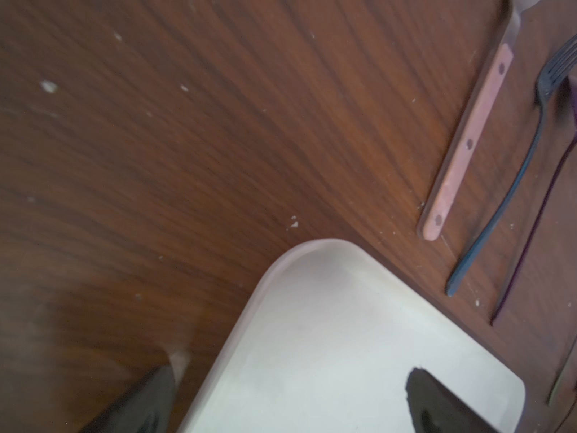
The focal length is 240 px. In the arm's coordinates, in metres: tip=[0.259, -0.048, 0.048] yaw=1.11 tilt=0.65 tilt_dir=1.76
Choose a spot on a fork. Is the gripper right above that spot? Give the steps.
Fork: pixel (552, 75)
Spot straight below the gripper: (259, 343)
Error right in the image ~ 0.246 m
Error up in the image ~ 0.162 m
Image right, in the arm's axes = (cos(yaw), sin(yaw)) = (cos(1.11), sin(1.11)) = (0.445, 0.896)
Image up, in the arm's axes = (-sin(yaw), cos(yaw)) = (-0.896, 0.445)
Move = error right * image right + error up * image up = 0.246 * (0.445, 0.896) + 0.162 * (-0.896, 0.445) = (-0.036, 0.293) m
Goal = tip + move = (0.259, -0.048) + (-0.036, 0.293) = (0.223, 0.245) m
Length of the move = sqrt((-0.036)**2 + 0.293**2) = 0.295 m
Lined up (within 0.02 m)? 0.295 >= 0.02, so no
